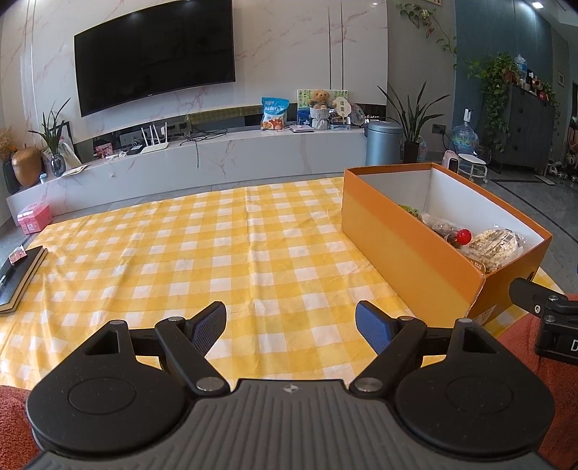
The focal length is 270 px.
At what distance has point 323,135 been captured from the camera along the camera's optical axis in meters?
1.685

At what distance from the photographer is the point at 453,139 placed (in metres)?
1.967

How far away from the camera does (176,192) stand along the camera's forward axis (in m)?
1.665

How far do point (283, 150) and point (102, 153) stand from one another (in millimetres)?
1427

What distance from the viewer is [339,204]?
0.560 meters

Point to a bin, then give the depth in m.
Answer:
(383, 143), 1.582 m

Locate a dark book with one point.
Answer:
(18,278)

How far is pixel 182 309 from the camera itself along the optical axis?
324 millimetres

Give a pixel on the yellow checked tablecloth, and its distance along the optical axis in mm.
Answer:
(202, 253), 429 mm

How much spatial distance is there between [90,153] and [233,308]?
215.7 centimetres

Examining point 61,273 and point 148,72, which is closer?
point 61,273

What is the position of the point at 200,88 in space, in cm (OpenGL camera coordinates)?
(-63.0, 106.8, -156.8)

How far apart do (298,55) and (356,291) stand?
1834mm

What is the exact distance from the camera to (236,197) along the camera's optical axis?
0.600 meters

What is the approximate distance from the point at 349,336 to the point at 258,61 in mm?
1863

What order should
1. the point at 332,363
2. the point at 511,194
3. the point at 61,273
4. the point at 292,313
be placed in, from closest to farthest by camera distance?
1. the point at 332,363
2. the point at 292,313
3. the point at 61,273
4. the point at 511,194

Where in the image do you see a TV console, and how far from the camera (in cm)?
(217, 159), 164.4 cm

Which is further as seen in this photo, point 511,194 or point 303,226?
point 511,194

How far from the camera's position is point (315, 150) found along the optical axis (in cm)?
173.6

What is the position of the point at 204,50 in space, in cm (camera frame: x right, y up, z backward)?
(-56.4, 124.4, -135.4)

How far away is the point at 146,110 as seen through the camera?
1.559 m
